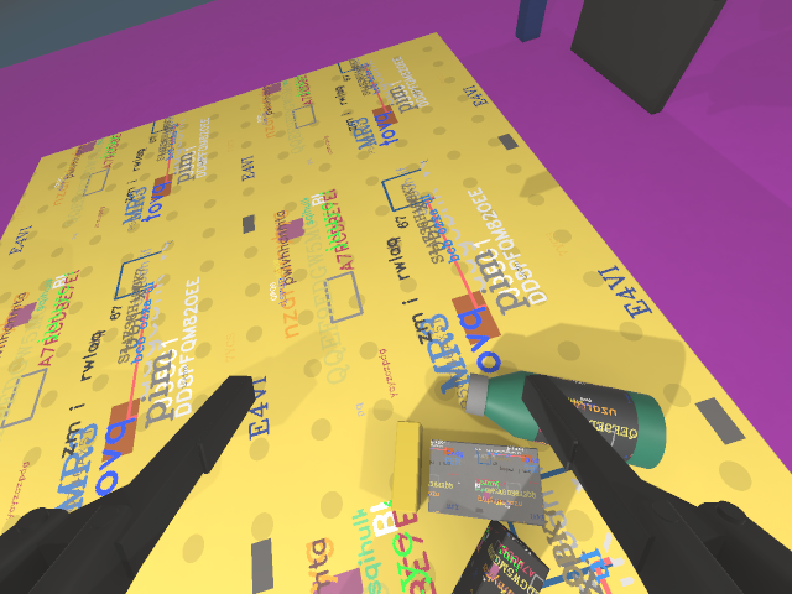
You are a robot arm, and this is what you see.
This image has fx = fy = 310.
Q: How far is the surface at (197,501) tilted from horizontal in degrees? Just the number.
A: 0
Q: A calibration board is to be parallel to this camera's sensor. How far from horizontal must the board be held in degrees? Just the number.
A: 30
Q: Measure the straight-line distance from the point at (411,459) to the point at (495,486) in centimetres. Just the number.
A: 6
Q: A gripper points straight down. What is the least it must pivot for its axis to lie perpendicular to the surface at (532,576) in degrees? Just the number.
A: 0
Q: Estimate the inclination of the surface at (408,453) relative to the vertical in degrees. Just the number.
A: 90
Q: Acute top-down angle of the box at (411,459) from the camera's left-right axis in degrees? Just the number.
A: 86
